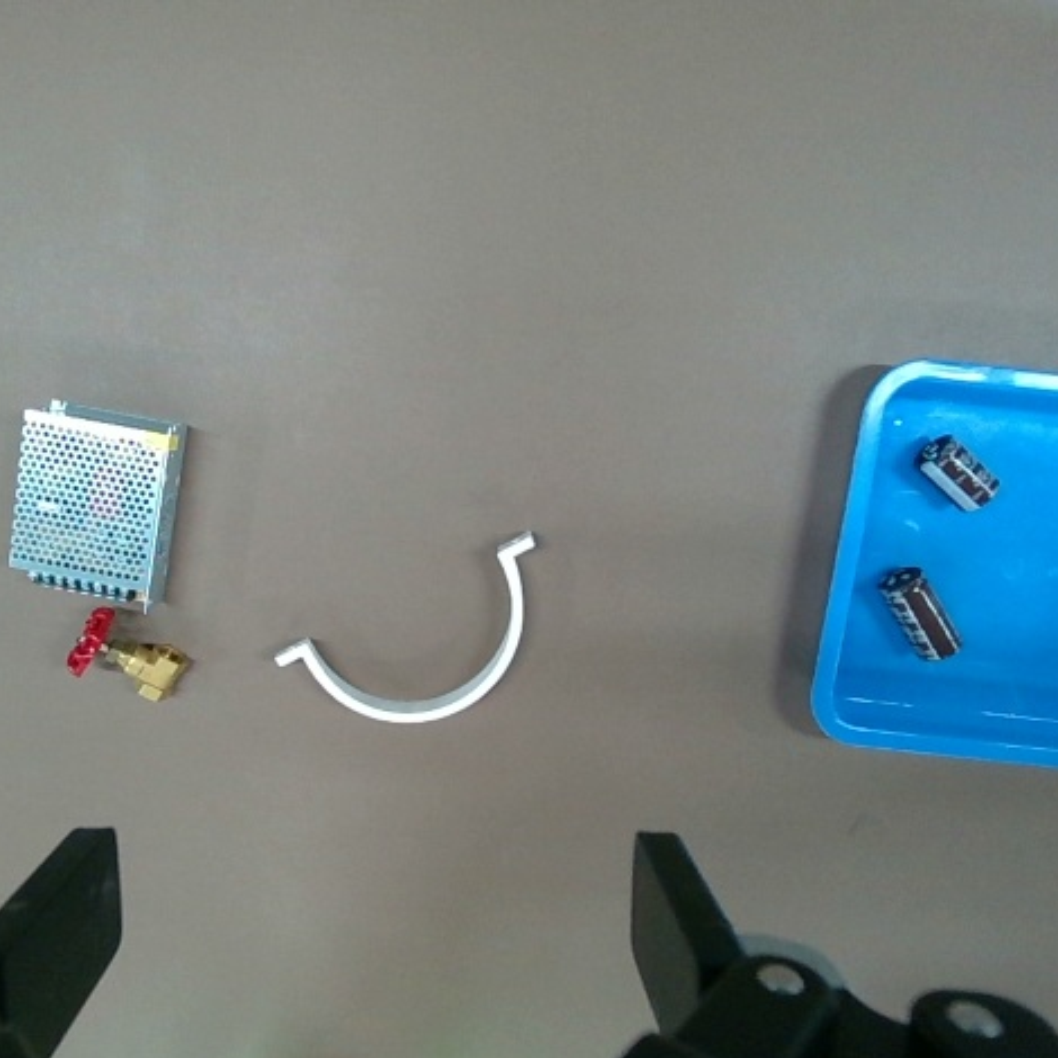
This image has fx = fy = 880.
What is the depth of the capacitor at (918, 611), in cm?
60.1
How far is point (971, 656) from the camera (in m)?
0.616
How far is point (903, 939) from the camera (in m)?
0.656
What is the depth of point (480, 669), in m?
0.630
